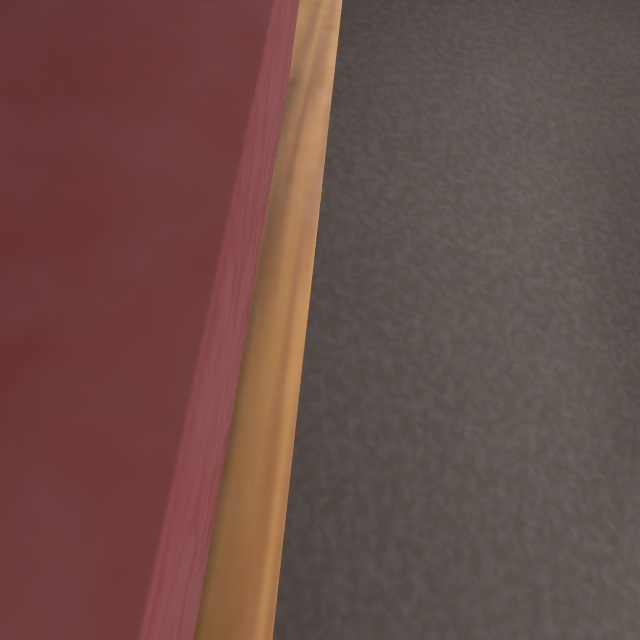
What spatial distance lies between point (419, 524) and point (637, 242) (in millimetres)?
1876

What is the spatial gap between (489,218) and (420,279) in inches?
21.54

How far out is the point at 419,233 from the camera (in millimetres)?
1934

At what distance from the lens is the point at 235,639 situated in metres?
0.320

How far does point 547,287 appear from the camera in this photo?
6.423 feet

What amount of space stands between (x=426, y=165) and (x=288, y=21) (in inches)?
78.17

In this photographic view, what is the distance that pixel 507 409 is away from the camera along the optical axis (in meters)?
1.686

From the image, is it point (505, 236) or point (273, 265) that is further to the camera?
point (505, 236)

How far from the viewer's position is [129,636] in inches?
3.36

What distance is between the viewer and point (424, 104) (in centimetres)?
226.7

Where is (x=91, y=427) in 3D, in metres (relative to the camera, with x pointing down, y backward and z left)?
(0.025, -0.098, 0.054)

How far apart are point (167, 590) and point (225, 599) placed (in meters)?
0.268

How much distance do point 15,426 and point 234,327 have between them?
0.415 feet

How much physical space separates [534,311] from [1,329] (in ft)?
6.817

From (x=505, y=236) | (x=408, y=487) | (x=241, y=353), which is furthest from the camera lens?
(x=505, y=236)

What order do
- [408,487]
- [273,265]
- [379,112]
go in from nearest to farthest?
[273,265] → [408,487] → [379,112]

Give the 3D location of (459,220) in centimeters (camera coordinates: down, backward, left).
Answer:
(-48.1, -200.9, -67.4)

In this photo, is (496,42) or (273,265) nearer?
(273,265)

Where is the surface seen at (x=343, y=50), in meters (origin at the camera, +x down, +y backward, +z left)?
(-1.495, -2.306, -0.130)

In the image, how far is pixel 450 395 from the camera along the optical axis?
1.662m

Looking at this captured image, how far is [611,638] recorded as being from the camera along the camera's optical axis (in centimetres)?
143.9

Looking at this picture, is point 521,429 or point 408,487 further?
point 521,429

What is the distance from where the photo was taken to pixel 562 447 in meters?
1.670
